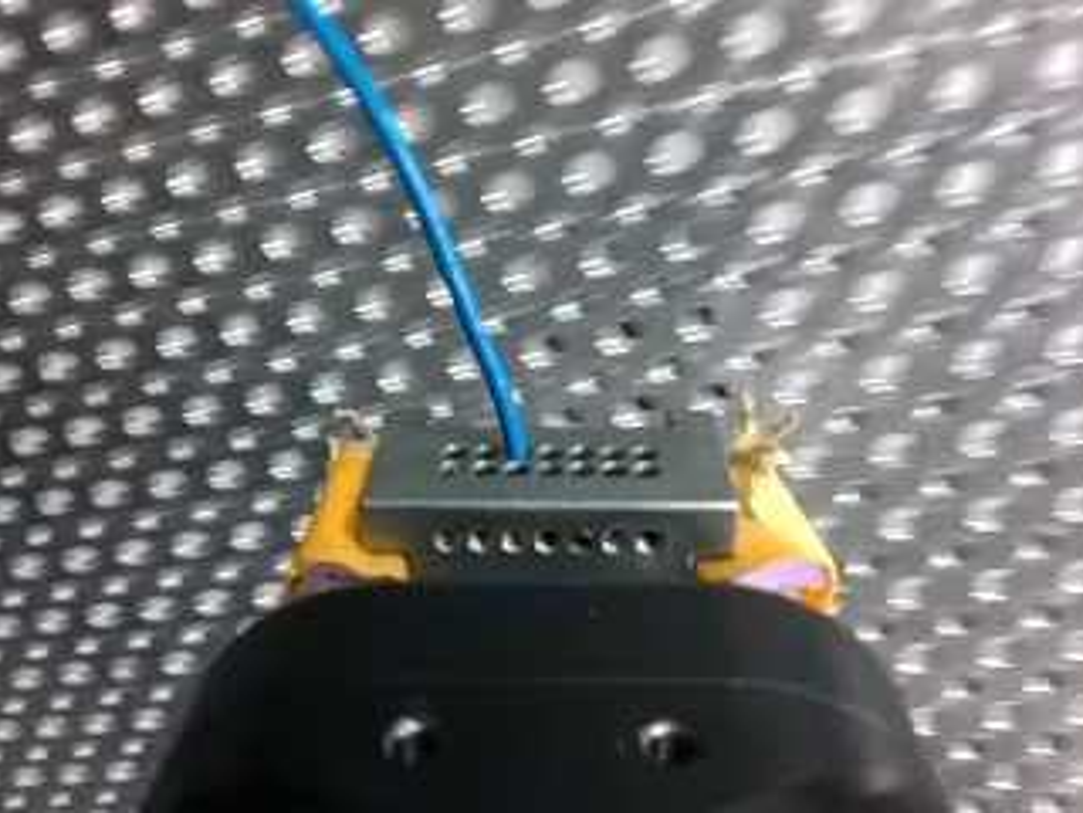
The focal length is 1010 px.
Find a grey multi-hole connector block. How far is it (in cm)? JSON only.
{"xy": [610, 509], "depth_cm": 11.5}
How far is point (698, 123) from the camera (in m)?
0.230
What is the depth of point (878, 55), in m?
0.217
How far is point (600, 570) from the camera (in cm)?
12.0
